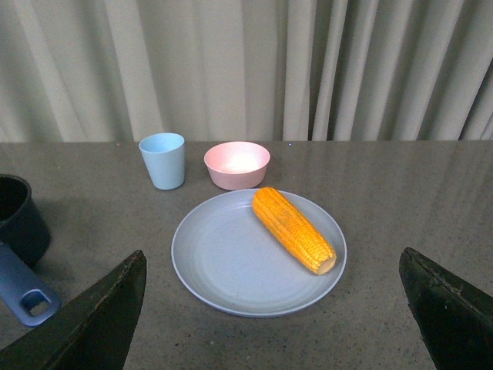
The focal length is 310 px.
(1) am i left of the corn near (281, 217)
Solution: yes
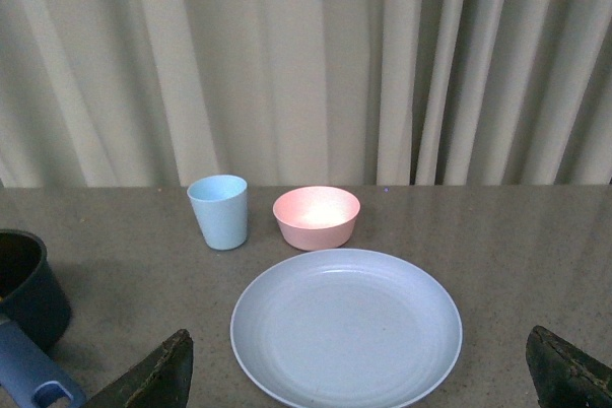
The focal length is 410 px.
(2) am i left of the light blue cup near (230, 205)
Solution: no
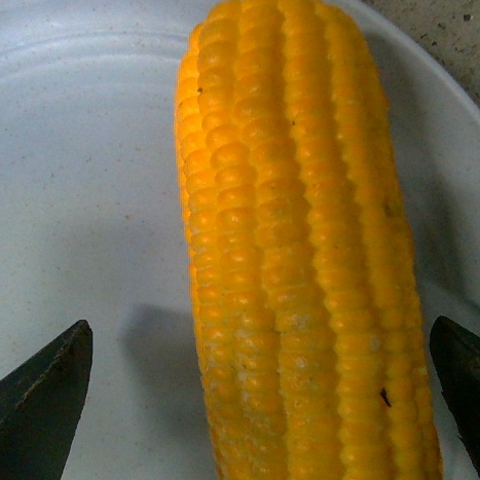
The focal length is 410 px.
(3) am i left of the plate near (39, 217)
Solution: no
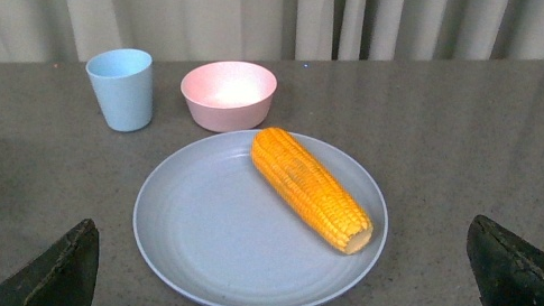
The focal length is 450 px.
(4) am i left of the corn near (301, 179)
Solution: yes
